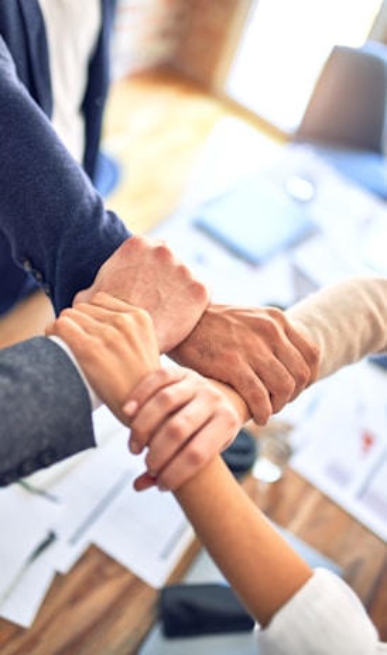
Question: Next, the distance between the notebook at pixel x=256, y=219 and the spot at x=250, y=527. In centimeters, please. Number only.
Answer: 103.9

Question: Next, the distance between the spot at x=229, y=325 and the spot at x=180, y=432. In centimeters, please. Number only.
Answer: 24.9

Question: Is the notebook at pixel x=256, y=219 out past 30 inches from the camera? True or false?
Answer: true

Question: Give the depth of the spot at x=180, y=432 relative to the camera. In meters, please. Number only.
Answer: 0.869

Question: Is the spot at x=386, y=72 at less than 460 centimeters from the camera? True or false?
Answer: true

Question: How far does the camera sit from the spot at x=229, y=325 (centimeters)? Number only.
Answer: 108.2

